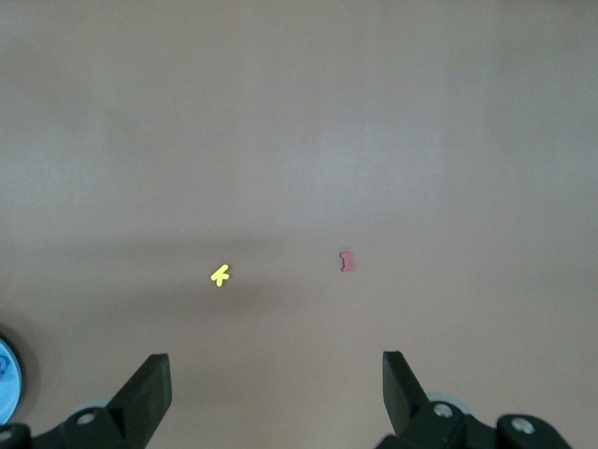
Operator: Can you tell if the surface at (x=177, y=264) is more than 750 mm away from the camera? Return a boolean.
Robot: false
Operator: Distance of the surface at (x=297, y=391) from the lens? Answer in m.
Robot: 0.61 m
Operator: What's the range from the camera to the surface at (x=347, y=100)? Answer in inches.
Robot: 23 in
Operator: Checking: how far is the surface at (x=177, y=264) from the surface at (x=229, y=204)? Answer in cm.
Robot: 13 cm
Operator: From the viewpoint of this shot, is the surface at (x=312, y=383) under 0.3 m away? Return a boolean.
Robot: false
